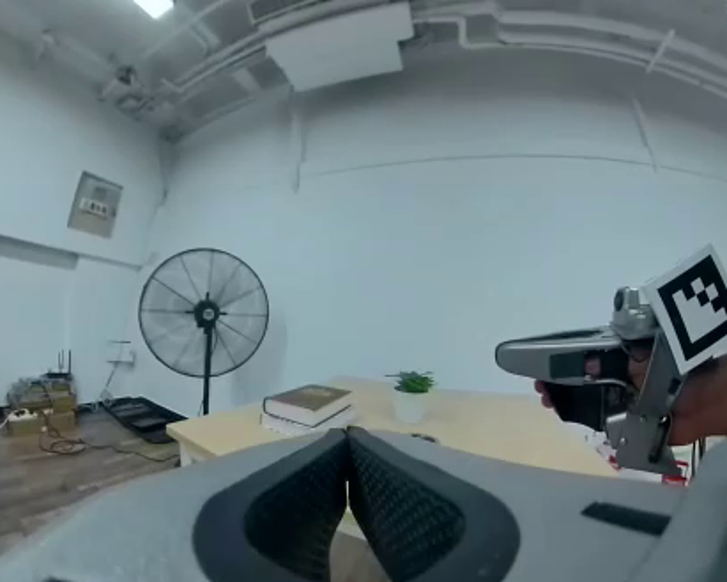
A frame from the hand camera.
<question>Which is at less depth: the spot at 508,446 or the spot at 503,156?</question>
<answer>Depth-wise, of the spot at 508,446 and the spot at 503,156, the nearer is the spot at 508,446.</answer>
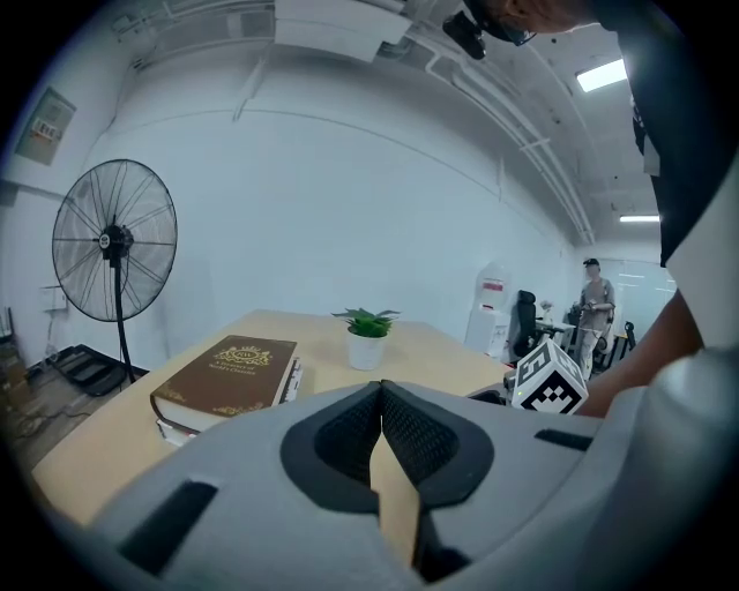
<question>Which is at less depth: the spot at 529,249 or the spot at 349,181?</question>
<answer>Depth-wise, of the spot at 529,249 and the spot at 349,181, the nearer is the spot at 349,181.</answer>
